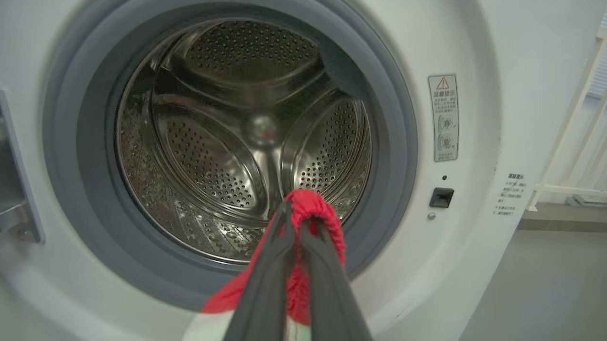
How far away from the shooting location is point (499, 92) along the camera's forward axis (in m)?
0.18

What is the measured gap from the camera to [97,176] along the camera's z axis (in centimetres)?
19.6

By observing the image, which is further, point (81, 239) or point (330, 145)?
point (330, 145)

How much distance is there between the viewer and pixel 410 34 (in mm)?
175

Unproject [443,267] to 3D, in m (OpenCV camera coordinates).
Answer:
(0.151, 0.104, 0.249)

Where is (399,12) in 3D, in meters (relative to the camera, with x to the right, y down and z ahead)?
(0.072, -0.119, 0.167)

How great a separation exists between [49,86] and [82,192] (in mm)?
83

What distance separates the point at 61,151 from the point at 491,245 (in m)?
0.40

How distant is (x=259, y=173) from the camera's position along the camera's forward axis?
1.661ft

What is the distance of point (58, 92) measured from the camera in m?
0.16

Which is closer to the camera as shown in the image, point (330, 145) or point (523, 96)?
point (523, 96)

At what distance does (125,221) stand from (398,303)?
30.3 centimetres

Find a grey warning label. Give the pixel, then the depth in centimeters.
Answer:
[443, 117], 20.2 centimeters

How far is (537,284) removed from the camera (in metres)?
0.75

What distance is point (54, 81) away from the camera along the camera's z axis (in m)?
0.15

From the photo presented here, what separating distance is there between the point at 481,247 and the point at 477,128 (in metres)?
0.13

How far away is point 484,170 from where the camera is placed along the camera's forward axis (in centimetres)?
21.5

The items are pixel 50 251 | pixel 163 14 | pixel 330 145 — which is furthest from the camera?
pixel 330 145

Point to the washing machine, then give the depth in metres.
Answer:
(477, 45), 0.175 metres

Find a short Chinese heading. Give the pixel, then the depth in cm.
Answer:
[443, 94], 19.5 cm
